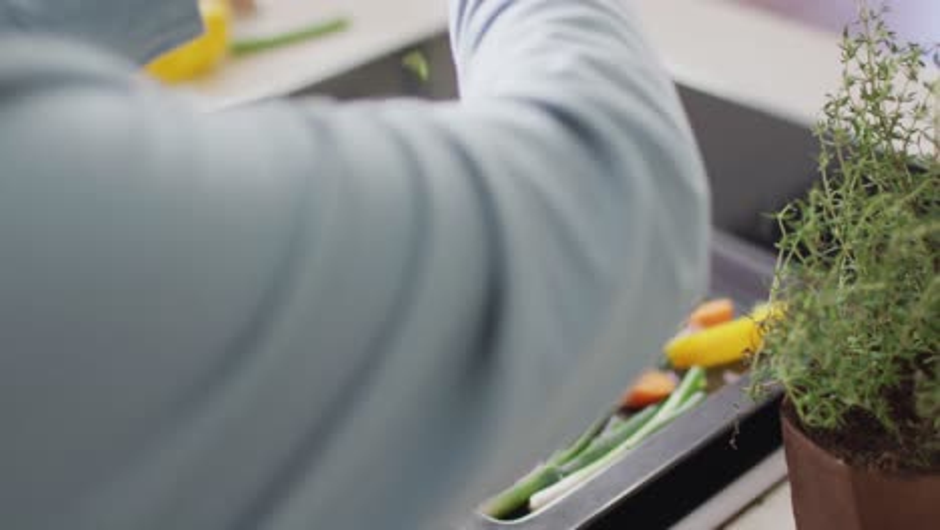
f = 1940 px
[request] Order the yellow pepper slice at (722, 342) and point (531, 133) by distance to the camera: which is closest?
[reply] point (531, 133)
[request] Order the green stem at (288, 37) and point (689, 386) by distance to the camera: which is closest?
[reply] point (689, 386)
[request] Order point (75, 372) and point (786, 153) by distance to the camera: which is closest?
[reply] point (75, 372)
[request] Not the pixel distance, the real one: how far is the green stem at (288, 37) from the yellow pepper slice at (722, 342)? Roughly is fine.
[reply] 0.7 meters
